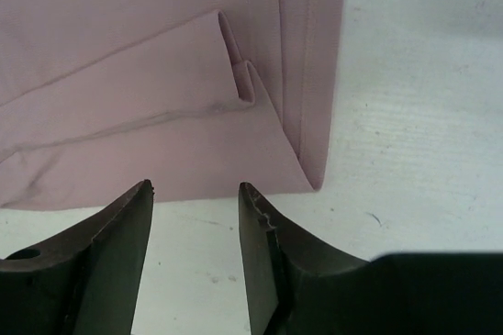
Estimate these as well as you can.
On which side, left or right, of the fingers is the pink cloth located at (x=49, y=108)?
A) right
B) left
B) left
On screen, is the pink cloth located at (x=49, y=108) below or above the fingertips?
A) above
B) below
A) above
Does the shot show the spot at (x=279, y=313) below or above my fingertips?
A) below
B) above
A) below
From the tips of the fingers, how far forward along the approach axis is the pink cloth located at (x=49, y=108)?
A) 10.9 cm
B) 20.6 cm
A) 10.9 cm
